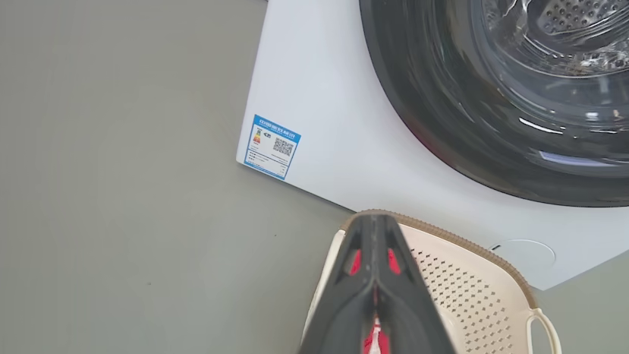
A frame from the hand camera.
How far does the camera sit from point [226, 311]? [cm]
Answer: Roughly 50.7 centimeters.
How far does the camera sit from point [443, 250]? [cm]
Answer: Roughly 51.3 centimeters.
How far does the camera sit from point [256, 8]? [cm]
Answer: Roughly 92.3 centimeters.
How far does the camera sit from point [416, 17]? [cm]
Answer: Roughly 34.6 centimeters.
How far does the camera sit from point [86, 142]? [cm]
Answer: Roughly 60.5 centimeters.
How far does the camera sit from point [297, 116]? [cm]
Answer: Roughly 51.1 centimeters.
